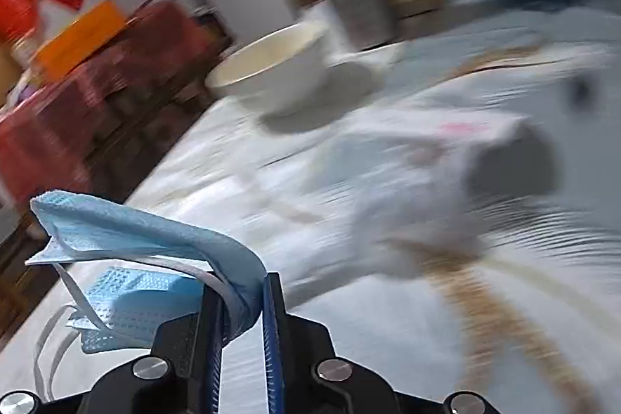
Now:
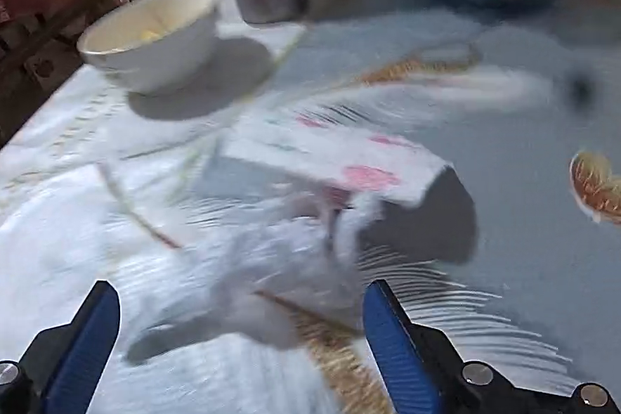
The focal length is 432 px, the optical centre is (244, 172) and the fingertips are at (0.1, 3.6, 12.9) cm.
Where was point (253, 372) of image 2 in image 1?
[384, 302]
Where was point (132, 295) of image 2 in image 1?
[276, 262]
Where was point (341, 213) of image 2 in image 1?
[439, 157]
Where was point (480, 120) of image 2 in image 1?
[554, 87]
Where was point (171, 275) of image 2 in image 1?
[309, 241]
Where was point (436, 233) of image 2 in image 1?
[525, 175]
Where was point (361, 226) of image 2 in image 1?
[457, 166]
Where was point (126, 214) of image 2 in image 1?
[265, 207]
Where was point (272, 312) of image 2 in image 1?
[398, 254]
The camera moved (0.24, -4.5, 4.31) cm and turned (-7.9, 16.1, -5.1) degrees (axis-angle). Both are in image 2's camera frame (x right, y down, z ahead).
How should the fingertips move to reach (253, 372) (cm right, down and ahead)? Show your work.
Same point in image 1: (384, 302)
Lens distortion: large, but it mostly cancels out here
With the camera's turn undone = (384, 302) rotated by (7.9, -16.1, 5.1) degrees = (247, 240)
Shift in y = 240 - 372 = -132 px
Pixels from centre = 240 - 172 = 68 px
Depth = (focal length × move down - pixels from centre × move ahead) / shift = (432 × (-4.5) - 68 × 4.31) / (-132) = (-1944 - 293.08) / (-132) = -2237.08 / (-132) = 16.9 cm
Right of the camera ≈ 0.4 cm
Down from the camera ≈ 8.5 cm
From the fingertips = (right, down, depth) - fingertips = (0.4, 8.5, 16.9) - (0.1, 3.6, 12.9) = (0.3, 4.9, 4.0) cm
Between the fingers? no
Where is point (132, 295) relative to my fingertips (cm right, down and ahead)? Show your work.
Same point in image 1: (276, 262)
Lens distortion: small
With the camera's turn undone = (276, 262) rotated by (7.9, -16.1, 5.1) degrees = (148, 199)
Shift in y = 199 - 295 = -96 px
Pixels from centre = 199 - 172 = 27 px
Depth = (focal length × move down - pixels from centre × move ahead) / shift = (432 × (-4.5) - 27 × 4.31) / (-96) = (-1944 - 116.37) / (-96) = -2060.37 / (-96) = 21.5 cm
Right of the camera ≈ -5.9 cm
Down from the camera ≈ 6.5 cm
From the fingertips = (right, down, depth) - fingertips = (-5.9, 6.5, 21.5) - (0.1, 3.6, 12.9) = (-6.0, 2.9, 8.6) cm
Between the fingers? no
